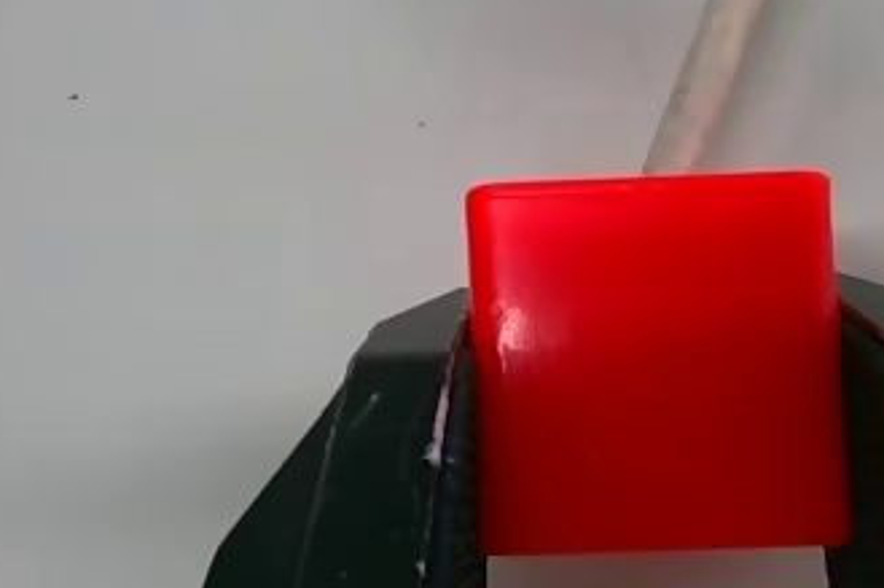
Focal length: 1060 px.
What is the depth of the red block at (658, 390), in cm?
8.3
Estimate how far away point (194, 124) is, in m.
0.115
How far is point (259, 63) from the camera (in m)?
0.117
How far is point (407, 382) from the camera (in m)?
0.076
